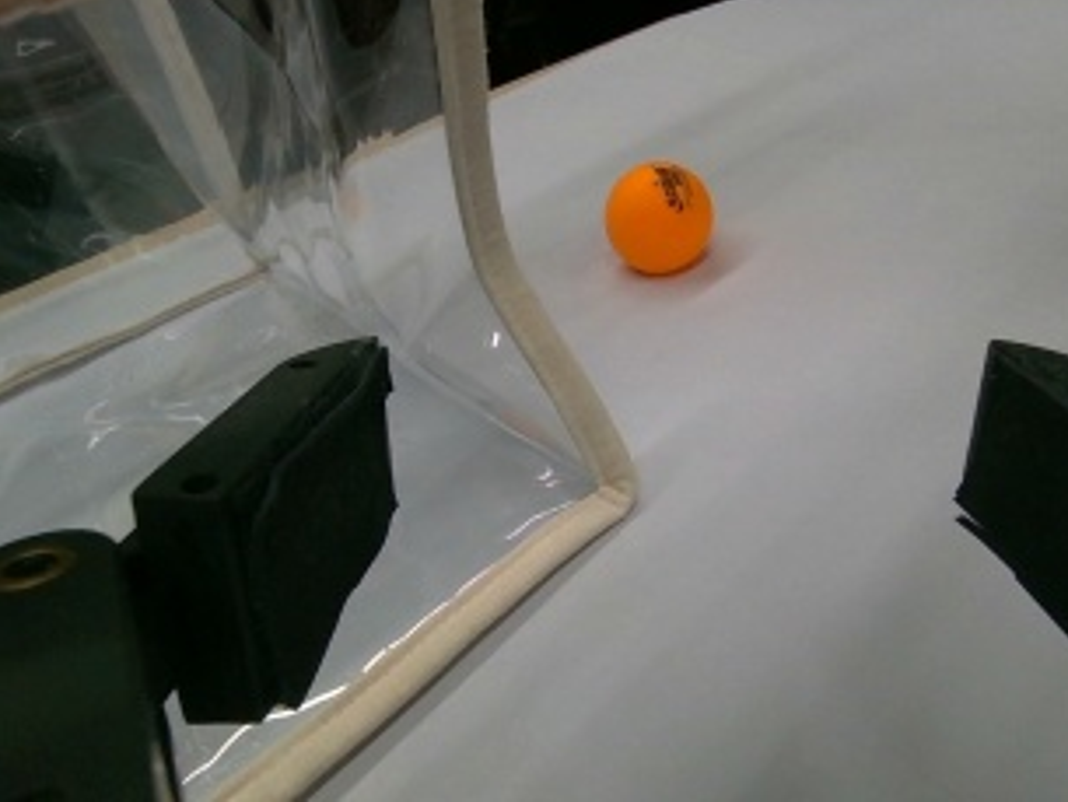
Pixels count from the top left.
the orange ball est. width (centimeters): 3.8
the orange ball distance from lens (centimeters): 26.5
